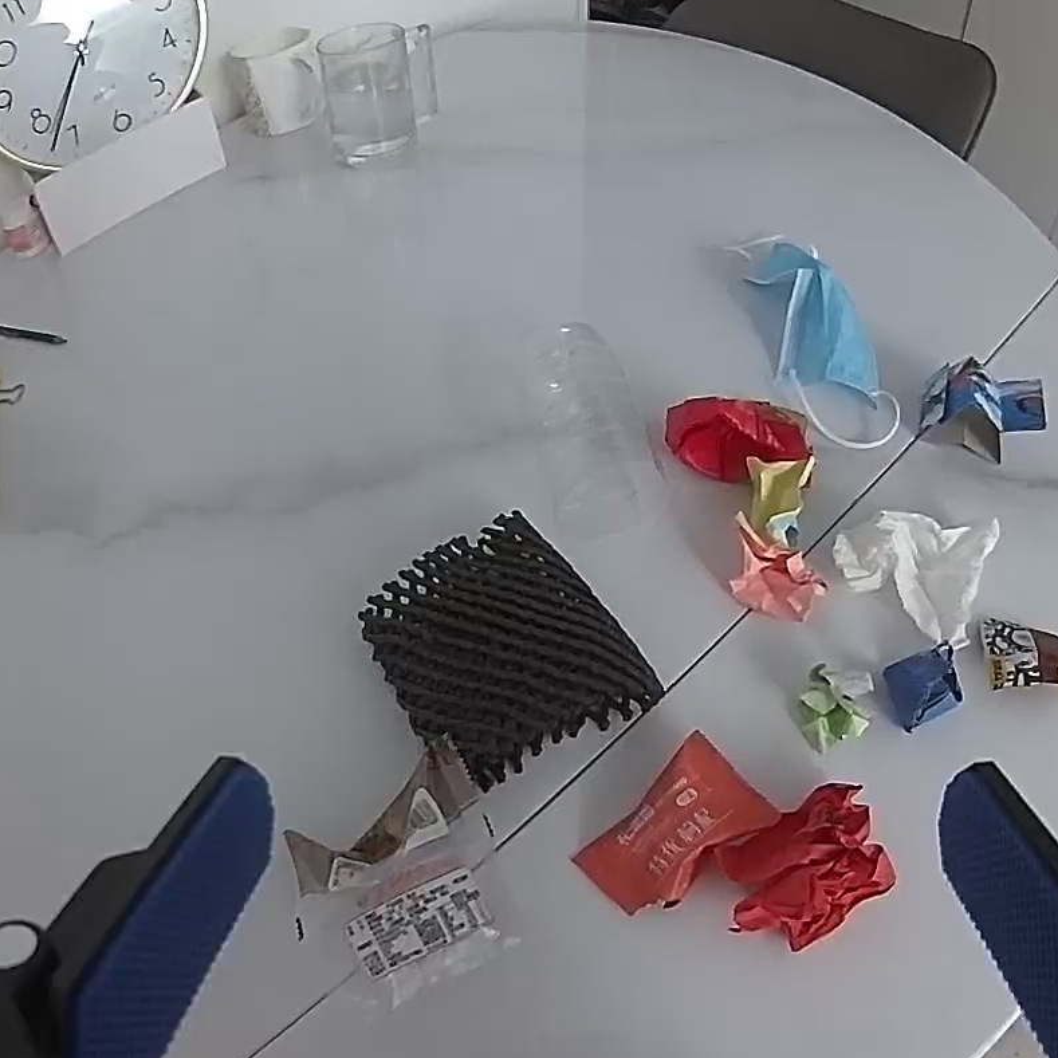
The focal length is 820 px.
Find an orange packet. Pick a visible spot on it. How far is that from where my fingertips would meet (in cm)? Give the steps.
Where the fingertips would meet: at (601, 767), depth ≈ 13.1 cm
Orange packet: at (645, 861), depth ≈ 33.6 cm
Forward = object depth − fingertip depth = 33.6 − 13.1 = 20.5 cm
Right of the fingertips ≈ 1.9 cm
Down from the fingertips ≈ 9.8 cm
Straight-line distance = √(forward² + right² + down²) = √(20.5² + 1.9² + 9.8²) = 22.8 cm
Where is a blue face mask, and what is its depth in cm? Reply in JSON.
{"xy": [824, 341], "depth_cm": 50.7}
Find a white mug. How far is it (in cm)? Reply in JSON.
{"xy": [272, 69], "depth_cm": 67.2}
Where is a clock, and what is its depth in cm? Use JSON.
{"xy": [86, 38], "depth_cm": 54.9}
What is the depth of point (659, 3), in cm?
223.1
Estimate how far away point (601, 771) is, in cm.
37.5
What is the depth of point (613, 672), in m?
0.378
